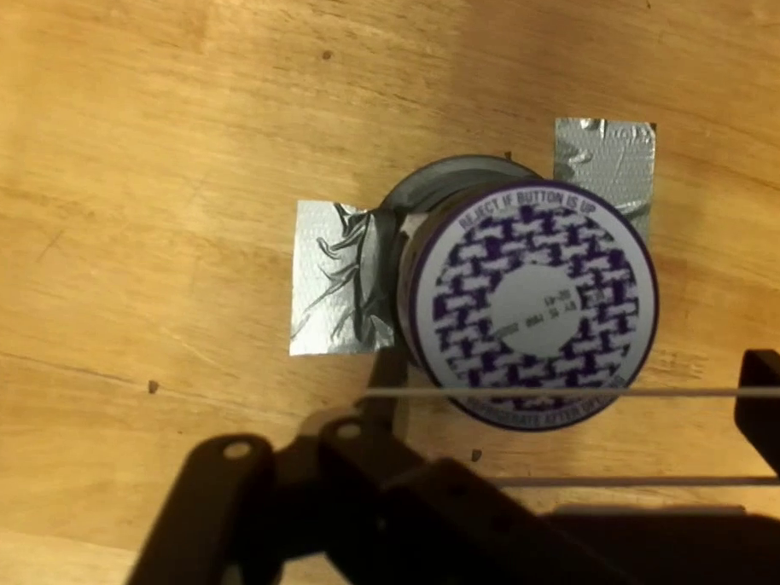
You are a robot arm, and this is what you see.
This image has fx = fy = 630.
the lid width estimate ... 2.4 inches
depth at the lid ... 6.0 inches
